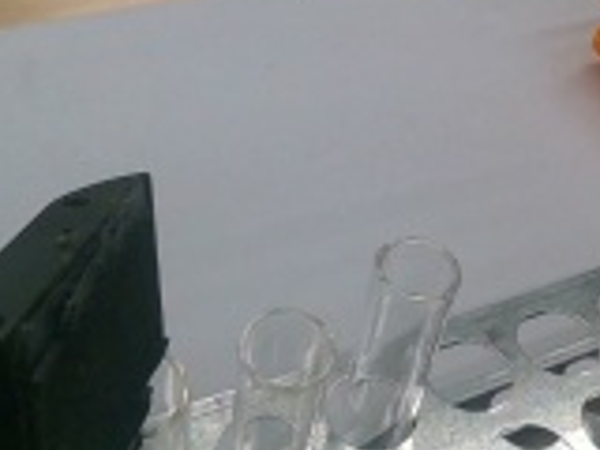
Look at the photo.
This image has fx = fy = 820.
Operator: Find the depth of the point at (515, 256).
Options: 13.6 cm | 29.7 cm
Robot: 29.7 cm
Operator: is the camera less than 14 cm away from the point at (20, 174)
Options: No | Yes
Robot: No
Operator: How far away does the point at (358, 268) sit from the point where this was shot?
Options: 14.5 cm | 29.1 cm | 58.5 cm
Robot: 29.1 cm
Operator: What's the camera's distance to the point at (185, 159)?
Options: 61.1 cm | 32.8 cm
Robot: 32.8 cm
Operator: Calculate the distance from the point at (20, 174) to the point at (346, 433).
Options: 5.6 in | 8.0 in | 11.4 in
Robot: 8.0 in
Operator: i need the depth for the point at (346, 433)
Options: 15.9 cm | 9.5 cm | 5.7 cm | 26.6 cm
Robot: 15.9 cm
